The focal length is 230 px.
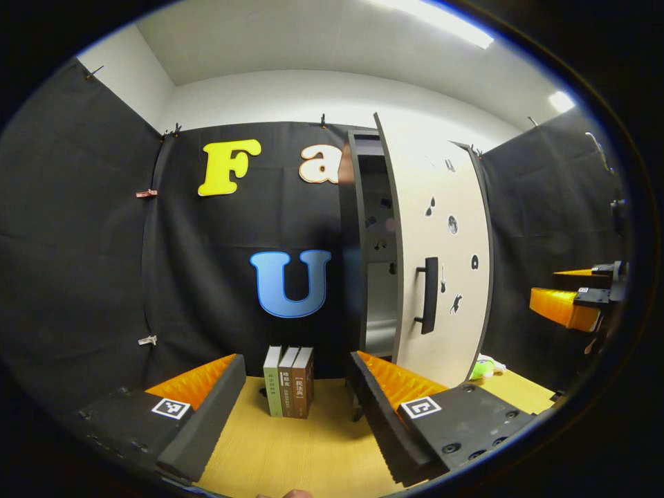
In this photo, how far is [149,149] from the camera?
0.62 metres

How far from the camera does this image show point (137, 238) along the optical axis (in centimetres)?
60.5

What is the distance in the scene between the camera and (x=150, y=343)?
1.905 ft

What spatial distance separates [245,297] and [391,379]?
83.5cm

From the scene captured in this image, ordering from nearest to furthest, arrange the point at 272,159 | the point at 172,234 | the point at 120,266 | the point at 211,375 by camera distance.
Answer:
the point at 211,375, the point at 120,266, the point at 172,234, the point at 272,159

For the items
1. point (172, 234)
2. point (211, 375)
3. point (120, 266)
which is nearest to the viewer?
point (211, 375)

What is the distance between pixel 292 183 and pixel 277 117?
1.457 ft

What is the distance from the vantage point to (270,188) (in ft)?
2.85

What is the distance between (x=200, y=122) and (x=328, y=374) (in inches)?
61.38

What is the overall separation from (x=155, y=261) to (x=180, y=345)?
1.407 feet

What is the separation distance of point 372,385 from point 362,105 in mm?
1322

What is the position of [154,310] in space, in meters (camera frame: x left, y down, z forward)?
(0.696, 0.286, 0.640)

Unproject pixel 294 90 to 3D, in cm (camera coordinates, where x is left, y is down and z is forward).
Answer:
(15.7, -101.9, 93.0)

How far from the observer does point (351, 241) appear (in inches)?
23.90

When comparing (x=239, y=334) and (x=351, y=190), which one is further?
(x=239, y=334)

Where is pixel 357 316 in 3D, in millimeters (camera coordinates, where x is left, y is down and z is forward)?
(-67, 188, 523)

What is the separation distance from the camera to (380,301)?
79.0 centimetres

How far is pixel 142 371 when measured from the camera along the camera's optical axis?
0.47 m

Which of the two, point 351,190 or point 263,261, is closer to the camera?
point 351,190

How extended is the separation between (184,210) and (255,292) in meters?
0.50

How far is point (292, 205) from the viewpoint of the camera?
2.905 ft

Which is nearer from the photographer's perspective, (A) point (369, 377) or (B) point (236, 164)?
(A) point (369, 377)

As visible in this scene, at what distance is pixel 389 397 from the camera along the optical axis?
8.2cm
